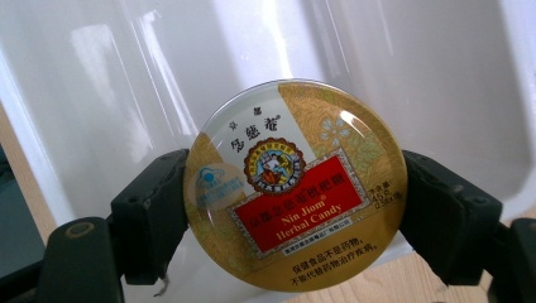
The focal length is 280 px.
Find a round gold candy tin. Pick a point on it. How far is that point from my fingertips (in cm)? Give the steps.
Where the fingertips would meet: at (289, 172), depth ≈ 11.2 cm
Round gold candy tin: at (296, 178), depth ≈ 7.4 cm
Ahead = object depth - fingertip depth = 7.4 - 11.2 = -3.8 cm
Right of the fingertips ≈ -0.1 cm
Down from the fingertips ≈ -0.1 cm
Straight-line distance = √(ahead² + right² + down²) = √((-3.8)² + (-0.1)² + (-0.1)²) = 3.8 cm
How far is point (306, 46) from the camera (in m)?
0.215
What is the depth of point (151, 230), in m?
0.064
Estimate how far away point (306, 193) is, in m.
0.075
